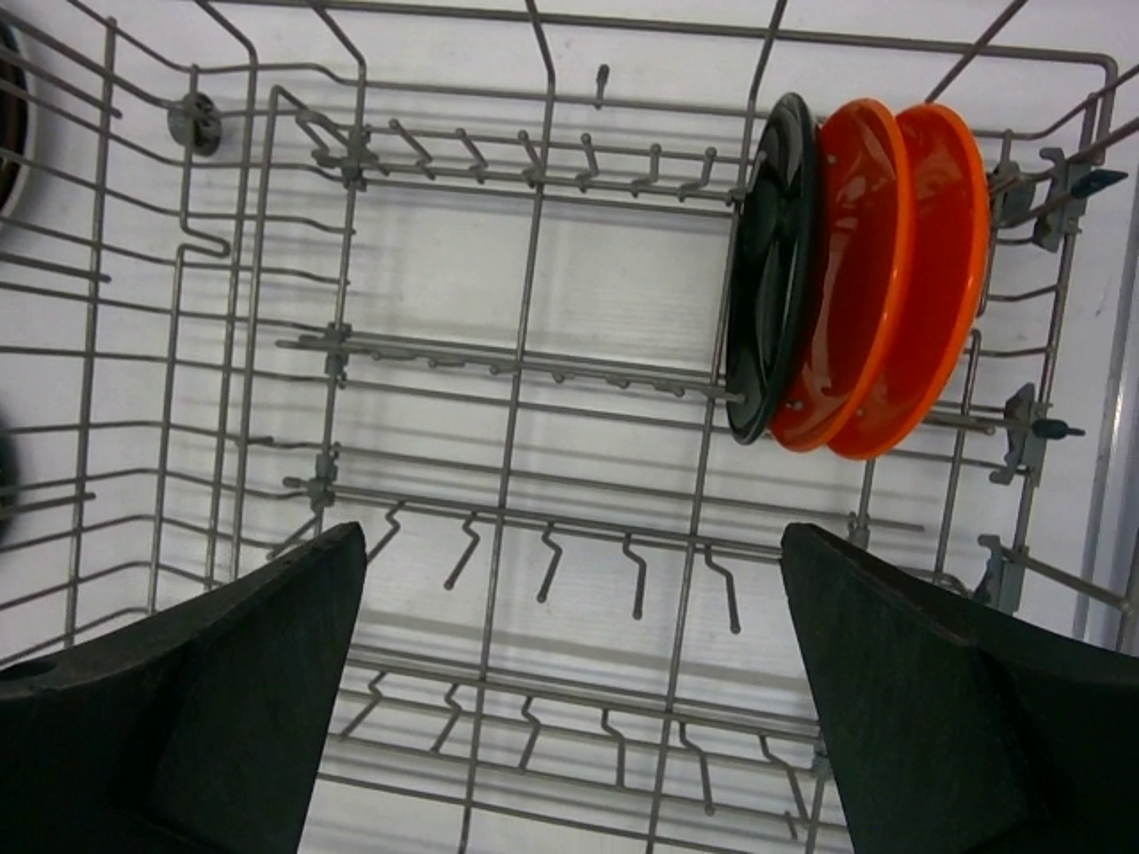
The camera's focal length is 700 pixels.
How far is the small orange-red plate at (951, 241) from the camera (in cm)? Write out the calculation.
True size ≈ 12.2 cm
Opposite edges: (888, 449), (957, 116)
Size in the image = sqrt((957 - 888)^2 + (449 - 116)^2) = 340 px
Depth = focal length * true size / size in the image = 700 * 12.2 / 340 = 25.1 cm
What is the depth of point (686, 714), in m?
0.41
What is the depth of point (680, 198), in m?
0.39
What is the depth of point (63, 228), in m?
0.45
